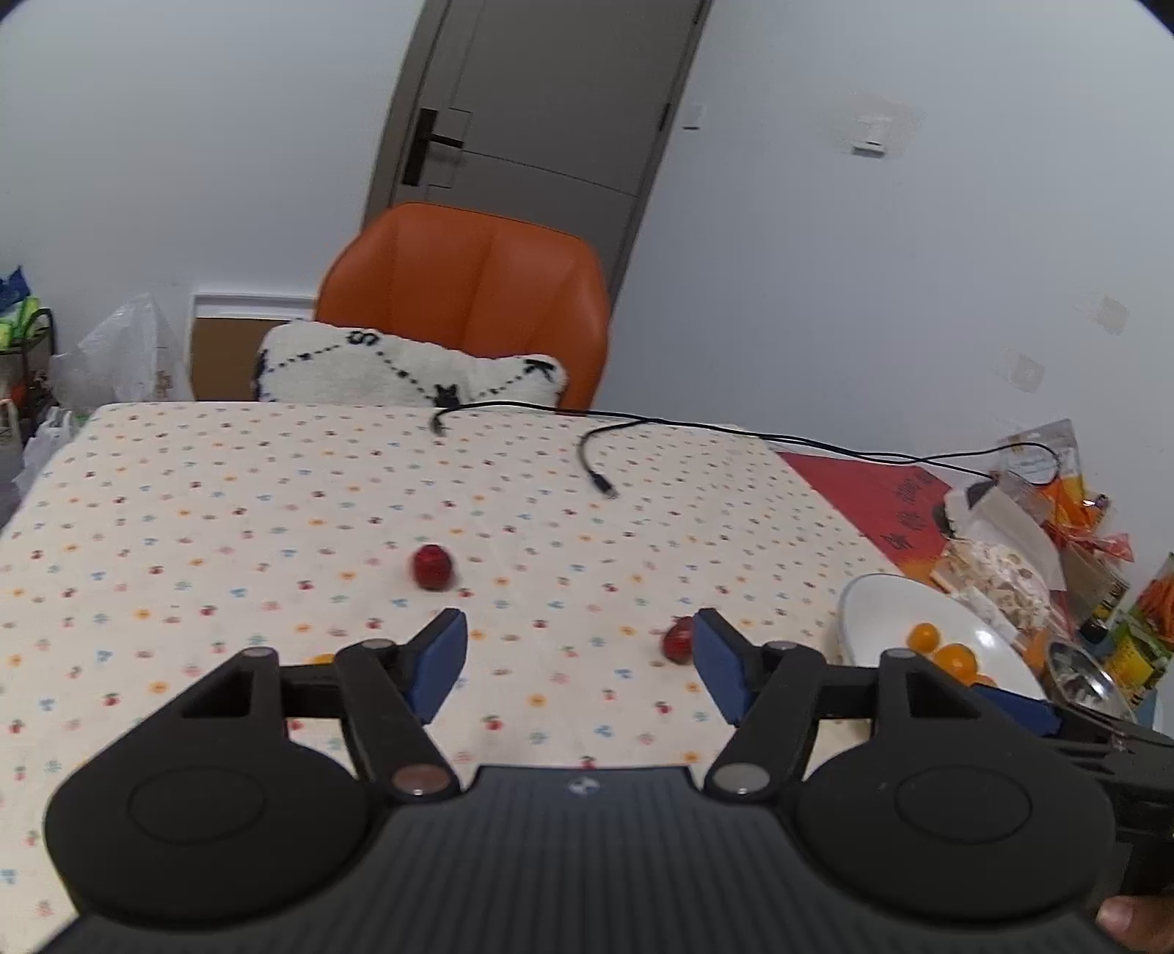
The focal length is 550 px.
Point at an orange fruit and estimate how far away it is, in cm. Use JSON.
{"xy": [923, 630], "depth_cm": 34.5}
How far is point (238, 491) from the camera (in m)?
0.306
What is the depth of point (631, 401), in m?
1.761
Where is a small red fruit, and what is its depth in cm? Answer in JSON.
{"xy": [430, 561], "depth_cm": 28.5}
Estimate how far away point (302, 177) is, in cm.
120.1
